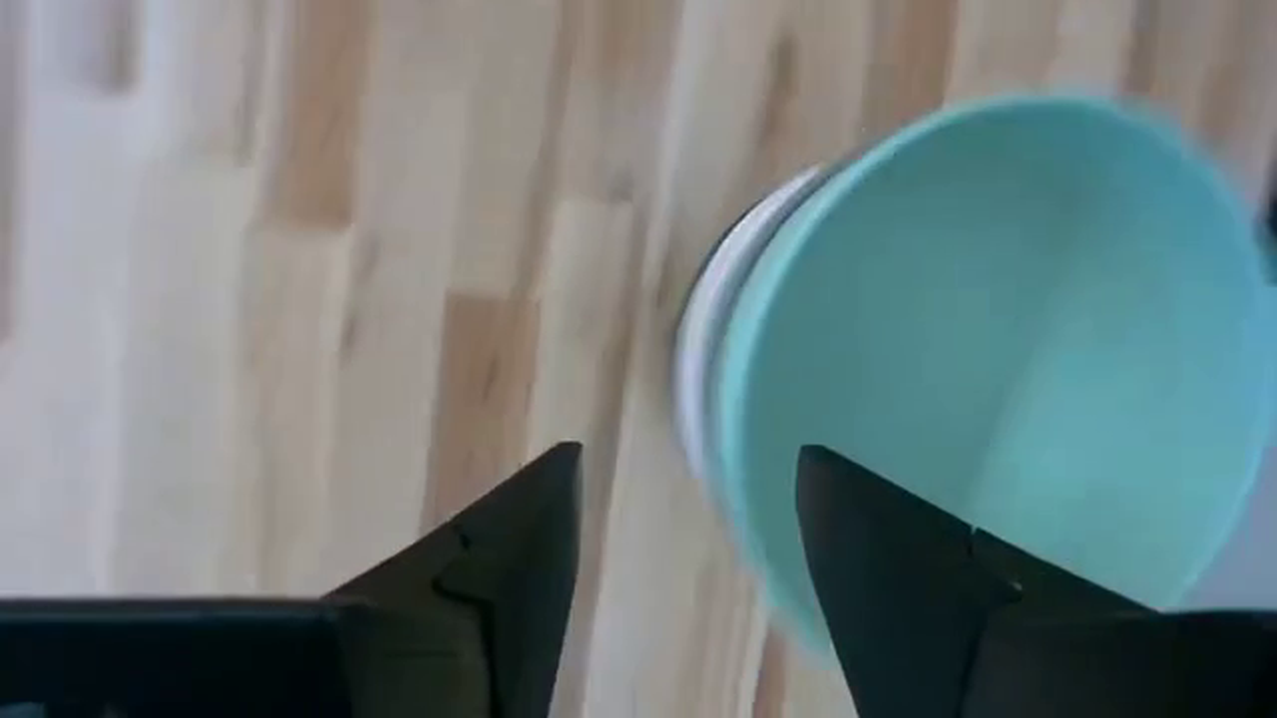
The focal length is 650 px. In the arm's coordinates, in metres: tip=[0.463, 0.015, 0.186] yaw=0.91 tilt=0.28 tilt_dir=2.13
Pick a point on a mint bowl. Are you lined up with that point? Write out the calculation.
Mint bowl: at (1000, 359)
Spot straight below the gripper: (625, 369)
Offset right in the picture ≈ 0.113 m
Offset up in the picture ≈ 0.012 m
Picture right, in the arm's axes = (cos(yaw), sin(yaw)) = (cos(0.91), sin(0.91)) = (0.614, 0.790)
Picture up, in the arm's axes = (-sin(yaw), cos(yaw)) = (-0.790, 0.614)
Move = offset right × picture right + offset up × picture up = 0.113 × (0.614, 0.790) + 0.012 × (-0.790, 0.614) = (0.060, 0.097) m
New position = tip + move = (0.463, 0.015) + (0.060, 0.097) = (0.523, 0.112) m
Length of the move = √(0.060² + 0.097²) = 0.114 m
Lined up (within 0.02 m)? 0.114 ≥ 0.02, so no
